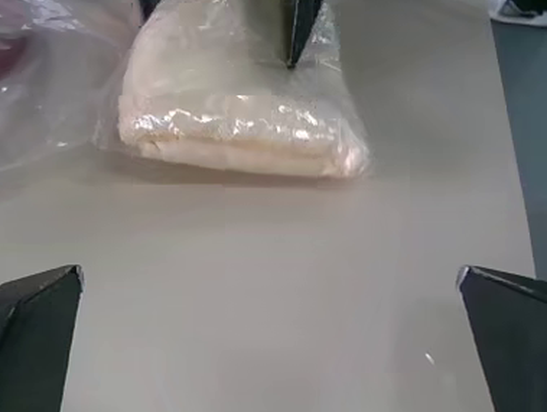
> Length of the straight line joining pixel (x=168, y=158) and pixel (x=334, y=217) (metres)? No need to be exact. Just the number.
0.06
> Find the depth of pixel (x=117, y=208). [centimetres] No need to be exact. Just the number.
18
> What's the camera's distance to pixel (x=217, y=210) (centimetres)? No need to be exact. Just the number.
18
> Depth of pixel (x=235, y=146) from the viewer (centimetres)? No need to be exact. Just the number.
18
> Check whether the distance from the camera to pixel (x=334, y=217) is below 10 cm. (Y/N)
N.
